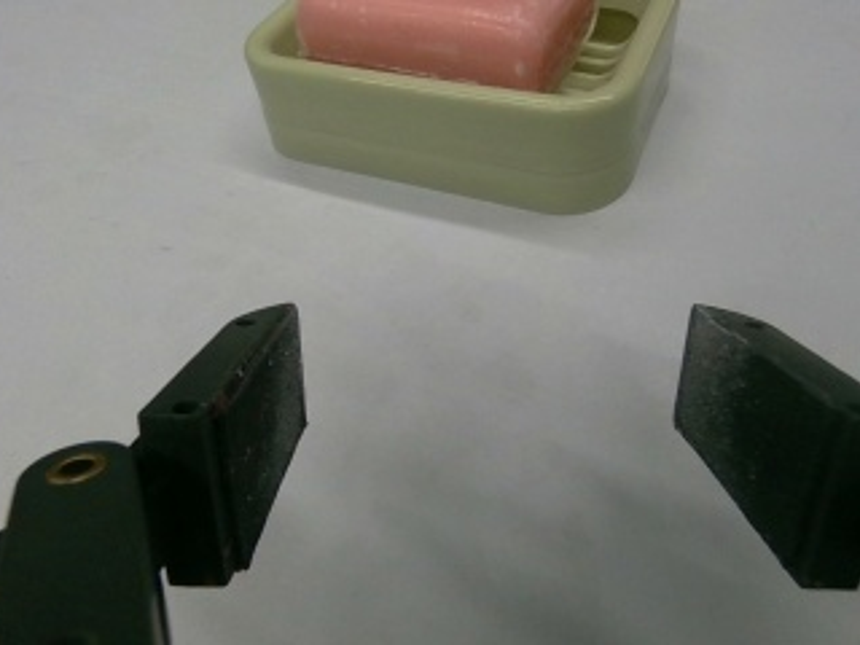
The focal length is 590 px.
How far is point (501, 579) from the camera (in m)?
0.109
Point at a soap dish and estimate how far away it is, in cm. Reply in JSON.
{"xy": [533, 151], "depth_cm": 15.1}
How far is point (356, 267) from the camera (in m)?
0.161
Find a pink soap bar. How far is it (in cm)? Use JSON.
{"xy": [503, 44], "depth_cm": 14.8}
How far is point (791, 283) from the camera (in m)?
0.141
